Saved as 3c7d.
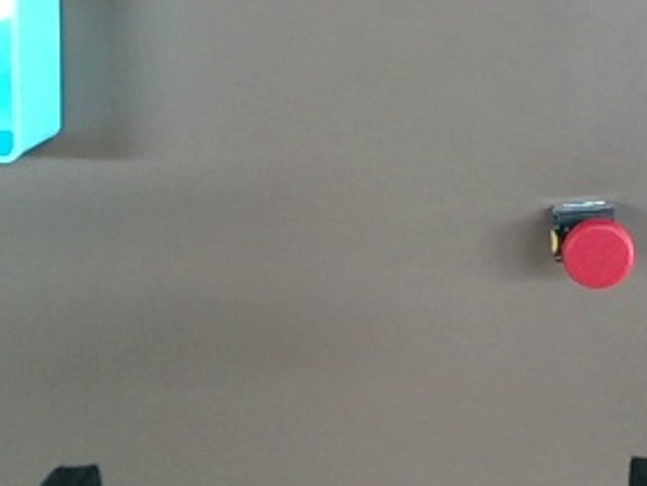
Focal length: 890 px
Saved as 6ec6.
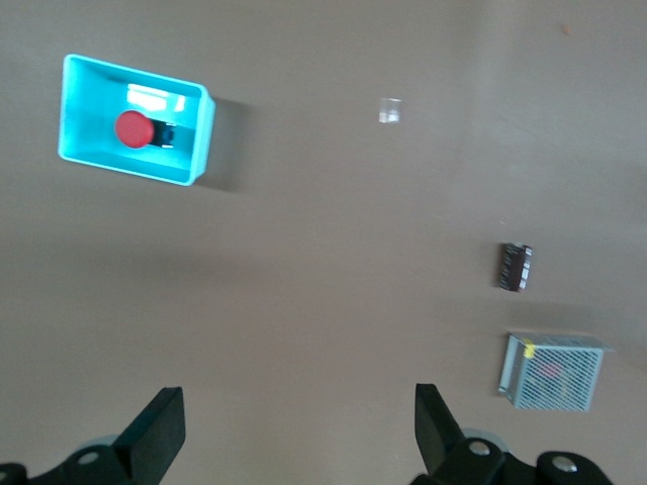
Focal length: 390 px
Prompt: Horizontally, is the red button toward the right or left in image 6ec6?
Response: Left

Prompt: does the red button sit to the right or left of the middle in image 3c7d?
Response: Right

